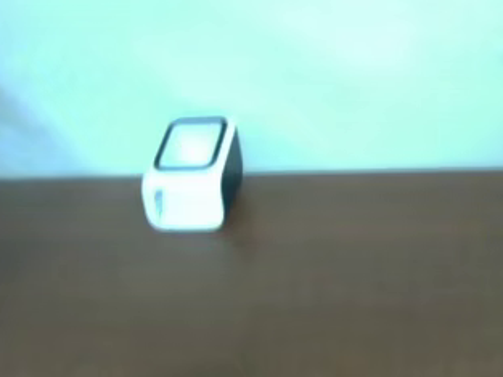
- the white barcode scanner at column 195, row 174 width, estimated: 4.3 inches
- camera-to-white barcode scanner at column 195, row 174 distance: 21.7 inches
